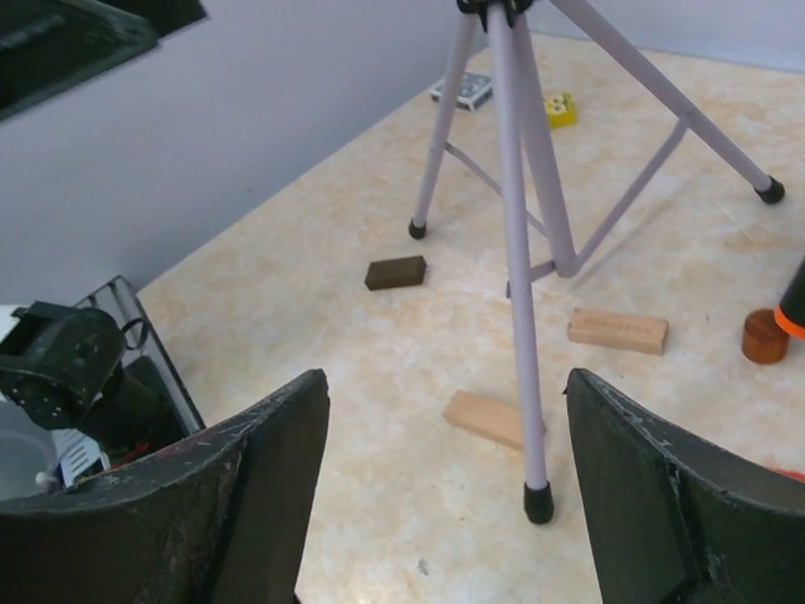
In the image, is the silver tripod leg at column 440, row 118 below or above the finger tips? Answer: Above
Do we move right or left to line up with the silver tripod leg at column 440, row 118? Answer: Left
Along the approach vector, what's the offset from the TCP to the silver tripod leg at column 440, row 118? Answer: 30.4 cm
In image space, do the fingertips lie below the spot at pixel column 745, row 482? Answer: No
